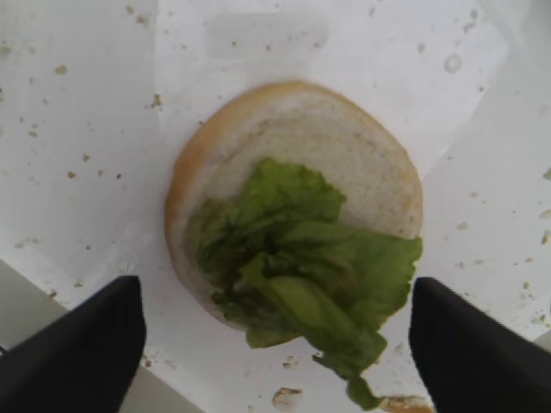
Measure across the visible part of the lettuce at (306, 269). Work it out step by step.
Physical size ≈ 5.5 cm
Opposite edges: (265, 346), (339, 211)
Size in the image = √((339 − 265)² + (346 − 211)²) = 154 px
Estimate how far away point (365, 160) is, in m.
0.139
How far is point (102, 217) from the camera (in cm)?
15.9
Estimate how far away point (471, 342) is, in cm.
8.7
